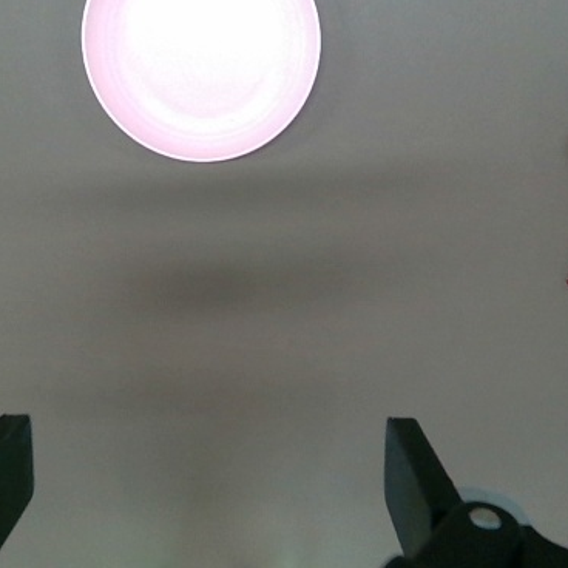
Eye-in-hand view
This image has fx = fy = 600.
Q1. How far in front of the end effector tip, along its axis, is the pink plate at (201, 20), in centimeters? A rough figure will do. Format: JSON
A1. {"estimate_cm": 36}

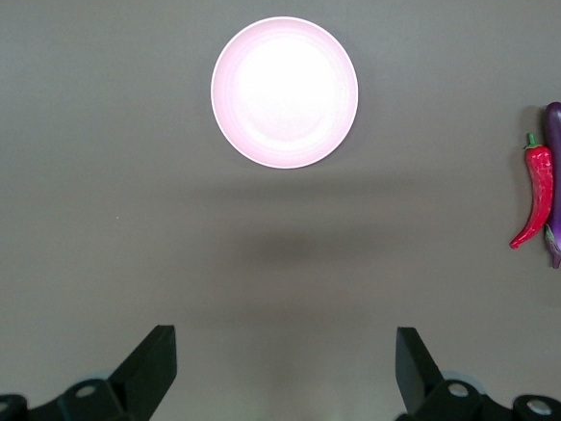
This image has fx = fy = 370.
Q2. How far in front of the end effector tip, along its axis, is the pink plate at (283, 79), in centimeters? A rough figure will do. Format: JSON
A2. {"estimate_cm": 36}

